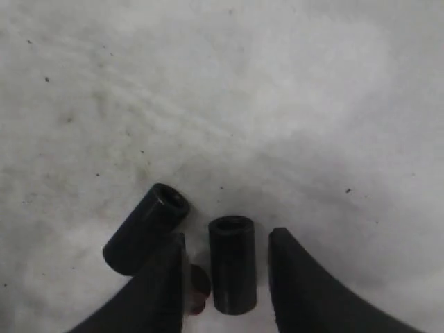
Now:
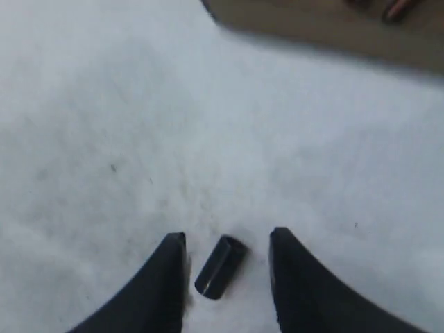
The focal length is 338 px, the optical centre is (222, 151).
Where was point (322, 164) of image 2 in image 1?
[341, 38]
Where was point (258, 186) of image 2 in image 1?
[220, 64]
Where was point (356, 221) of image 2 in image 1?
[373, 142]
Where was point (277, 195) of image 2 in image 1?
[250, 84]
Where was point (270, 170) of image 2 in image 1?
[246, 36]
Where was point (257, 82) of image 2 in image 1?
out of view
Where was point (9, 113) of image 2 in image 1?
out of view
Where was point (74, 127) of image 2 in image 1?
out of view
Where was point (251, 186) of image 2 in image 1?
[208, 61]
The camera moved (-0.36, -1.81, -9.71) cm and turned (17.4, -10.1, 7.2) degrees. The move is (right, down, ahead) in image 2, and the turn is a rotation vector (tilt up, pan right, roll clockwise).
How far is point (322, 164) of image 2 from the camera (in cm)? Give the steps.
Match in image 1: (341, 38)
Lens distortion: small
With the camera's turn undone = (341, 38) rotated by (-17.4, 10.1, -7.2) degrees = (394, 123)
Shift in x = 394 - 322 = 72 px
Pixels from centre = 394 - 222 = 172 px
Depth = (focal length * move right - pixels from centre * move ahead) / shift = (338 * (-0.36) - 172 * (-9.71)) / 72 = (-121.68 - (-1670.12)) / 72 = 1548.44 / 72 = 21.5 cm
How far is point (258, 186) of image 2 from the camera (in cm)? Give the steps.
Match in image 1: (220, 64)
Lens distortion: small
With the camera's turn undone = (220, 64) rotated by (-17.4, 10.1, -7.2) degrees = (275, 165)
Shift in y = 165 - 186 = -21 px
Pixels from centre = 165 - 151 = 14 px
Depth = (focal length * move down - pixels from centre * move ahead) / shift = (338 * (-1.81) - 14 * (-9.71)) / (-21) = (-611.78 - (-135.94)) / (-21) = -475.84 / (-21) = 22.7 cm
